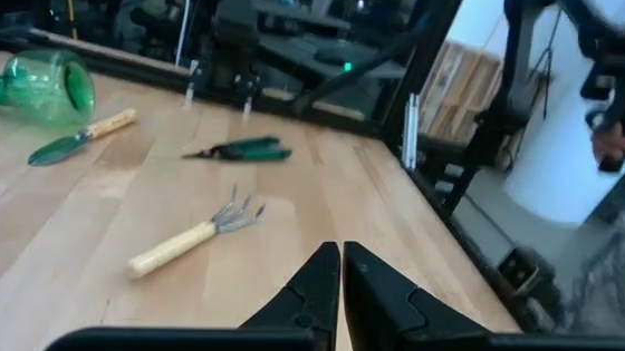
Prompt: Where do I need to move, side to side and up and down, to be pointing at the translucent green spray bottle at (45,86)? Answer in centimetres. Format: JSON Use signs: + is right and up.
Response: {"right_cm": -30.5, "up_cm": 3.2}

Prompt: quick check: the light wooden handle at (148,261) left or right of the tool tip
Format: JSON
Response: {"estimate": "left"}

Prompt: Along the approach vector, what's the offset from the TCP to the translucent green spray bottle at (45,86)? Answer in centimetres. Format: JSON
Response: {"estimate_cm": 32.4}

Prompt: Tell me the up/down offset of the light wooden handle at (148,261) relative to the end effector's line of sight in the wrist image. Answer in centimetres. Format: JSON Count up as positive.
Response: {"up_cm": -9.2}

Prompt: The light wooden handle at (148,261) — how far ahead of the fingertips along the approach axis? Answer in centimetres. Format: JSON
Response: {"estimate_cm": 15.3}

